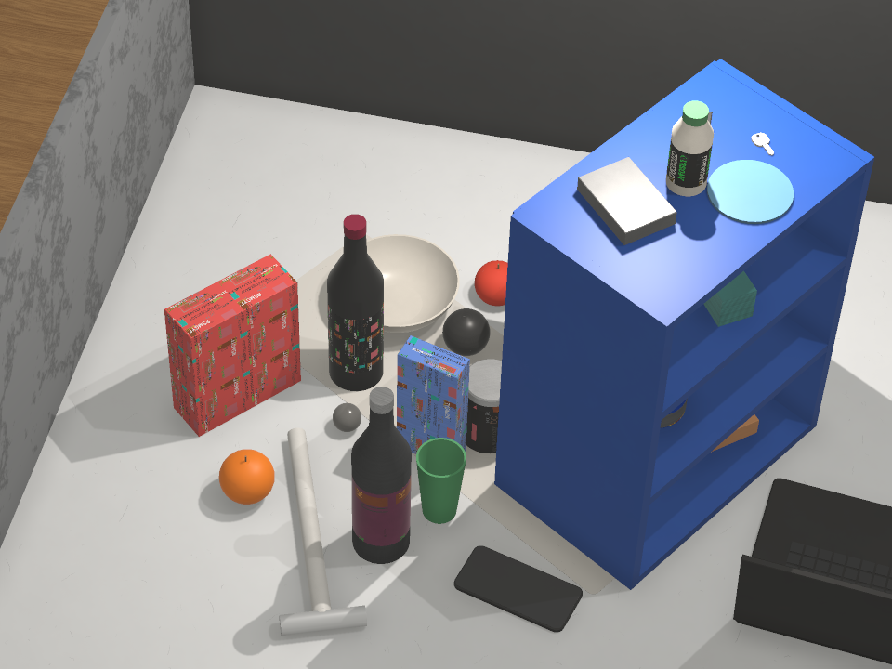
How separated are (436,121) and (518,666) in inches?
38.49

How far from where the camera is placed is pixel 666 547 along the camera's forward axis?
10.677 ft

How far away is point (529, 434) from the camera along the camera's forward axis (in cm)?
319.3

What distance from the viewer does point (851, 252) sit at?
3138 mm

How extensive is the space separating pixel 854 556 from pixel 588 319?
1.887 feet

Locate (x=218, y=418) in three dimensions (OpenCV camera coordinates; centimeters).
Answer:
(-30.9, 11.4, 337.7)

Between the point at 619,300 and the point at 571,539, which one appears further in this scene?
the point at 571,539

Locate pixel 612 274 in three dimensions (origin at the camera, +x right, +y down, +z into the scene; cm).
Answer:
(19.4, -7.0, 288.0)

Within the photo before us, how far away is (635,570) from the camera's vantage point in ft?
10.487

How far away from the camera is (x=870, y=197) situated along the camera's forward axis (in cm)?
369.0

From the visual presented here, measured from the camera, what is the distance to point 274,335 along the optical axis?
3.335 meters

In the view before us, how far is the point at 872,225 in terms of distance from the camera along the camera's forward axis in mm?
3664

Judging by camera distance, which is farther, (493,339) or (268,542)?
(493,339)

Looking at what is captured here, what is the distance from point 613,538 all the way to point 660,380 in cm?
35.1

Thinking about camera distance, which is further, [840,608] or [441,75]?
[441,75]

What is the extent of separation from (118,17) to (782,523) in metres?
1.119

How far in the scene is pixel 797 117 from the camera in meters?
3.057
